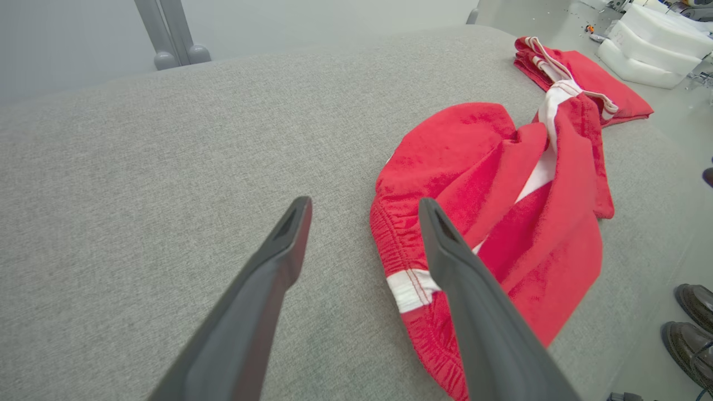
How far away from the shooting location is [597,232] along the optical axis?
0.185 m

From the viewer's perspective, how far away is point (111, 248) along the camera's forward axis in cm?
16.6

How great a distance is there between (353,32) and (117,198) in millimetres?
743

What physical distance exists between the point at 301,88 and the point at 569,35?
2496 mm

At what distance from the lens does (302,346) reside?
0.153 meters

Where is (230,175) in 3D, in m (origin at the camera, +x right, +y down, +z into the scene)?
(-0.097, -0.013, 0.210)

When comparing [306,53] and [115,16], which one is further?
[115,16]

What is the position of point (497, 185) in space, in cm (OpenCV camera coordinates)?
(9.2, -0.4, 17.7)

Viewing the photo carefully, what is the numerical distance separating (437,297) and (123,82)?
1.213 ft

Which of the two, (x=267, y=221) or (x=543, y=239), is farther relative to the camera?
(x=267, y=221)

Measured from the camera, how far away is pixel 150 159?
210mm

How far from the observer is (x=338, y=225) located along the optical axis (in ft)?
0.650

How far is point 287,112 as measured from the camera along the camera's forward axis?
0.264 meters

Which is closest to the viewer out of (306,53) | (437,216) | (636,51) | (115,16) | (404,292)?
(437,216)

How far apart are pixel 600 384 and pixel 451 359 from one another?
0.439 feet

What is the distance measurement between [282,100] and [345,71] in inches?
3.84

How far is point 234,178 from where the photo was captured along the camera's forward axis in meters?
0.209

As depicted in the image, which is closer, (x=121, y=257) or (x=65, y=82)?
(x=121, y=257)

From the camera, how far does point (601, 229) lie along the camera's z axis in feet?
0.812

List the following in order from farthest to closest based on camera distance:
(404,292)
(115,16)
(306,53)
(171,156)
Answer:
(115,16), (306,53), (171,156), (404,292)

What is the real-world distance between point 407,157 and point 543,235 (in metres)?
0.100

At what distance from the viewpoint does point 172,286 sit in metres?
0.159

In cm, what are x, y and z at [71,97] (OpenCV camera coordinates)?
(-28.2, -9.3, 25.5)
